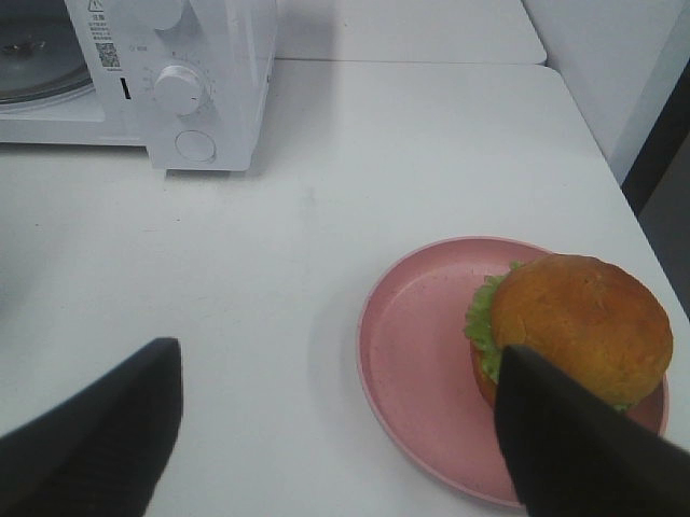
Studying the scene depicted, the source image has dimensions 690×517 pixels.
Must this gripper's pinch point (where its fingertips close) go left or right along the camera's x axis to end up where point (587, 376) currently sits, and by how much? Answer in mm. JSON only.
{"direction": "right", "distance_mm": 38}

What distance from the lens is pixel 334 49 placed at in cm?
69.7

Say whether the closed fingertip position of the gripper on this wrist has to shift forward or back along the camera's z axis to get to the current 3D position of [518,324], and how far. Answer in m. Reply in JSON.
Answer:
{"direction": "forward", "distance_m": 0.208}

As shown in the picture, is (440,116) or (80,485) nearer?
(80,485)

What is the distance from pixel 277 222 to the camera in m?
0.486

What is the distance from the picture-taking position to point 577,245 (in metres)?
0.473

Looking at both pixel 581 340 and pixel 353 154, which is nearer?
pixel 581 340

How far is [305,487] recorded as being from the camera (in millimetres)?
333

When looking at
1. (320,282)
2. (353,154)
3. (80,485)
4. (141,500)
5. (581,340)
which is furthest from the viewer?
(353,154)

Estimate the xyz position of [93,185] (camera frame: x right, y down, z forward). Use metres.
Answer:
(-0.238, -0.050, 0.514)

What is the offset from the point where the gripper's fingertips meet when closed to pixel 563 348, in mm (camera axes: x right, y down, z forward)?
(117, 22, 187)

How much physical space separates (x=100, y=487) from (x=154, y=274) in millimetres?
378

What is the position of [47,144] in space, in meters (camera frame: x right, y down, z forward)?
(-0.300, -0.095, 0.550)

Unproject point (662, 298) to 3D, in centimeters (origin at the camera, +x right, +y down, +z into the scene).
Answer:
(25.4, 4.8, 43.7)

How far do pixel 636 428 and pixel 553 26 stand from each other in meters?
0.714

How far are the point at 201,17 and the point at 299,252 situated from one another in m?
0.197

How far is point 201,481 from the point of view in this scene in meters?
0.334

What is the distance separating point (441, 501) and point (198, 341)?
199 mm

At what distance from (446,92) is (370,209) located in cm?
22.0

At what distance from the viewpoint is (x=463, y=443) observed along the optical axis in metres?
0.348

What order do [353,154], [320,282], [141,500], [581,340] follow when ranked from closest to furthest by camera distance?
[141,500] < [581,340] < [320,282] < [353,154]

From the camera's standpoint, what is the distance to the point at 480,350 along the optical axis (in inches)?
13.78

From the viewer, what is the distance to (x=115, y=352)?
39.4 centimetres

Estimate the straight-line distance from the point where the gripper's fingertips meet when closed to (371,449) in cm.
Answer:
25.2

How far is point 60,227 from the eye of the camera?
47.7cm

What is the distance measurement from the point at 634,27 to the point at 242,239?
419 mm
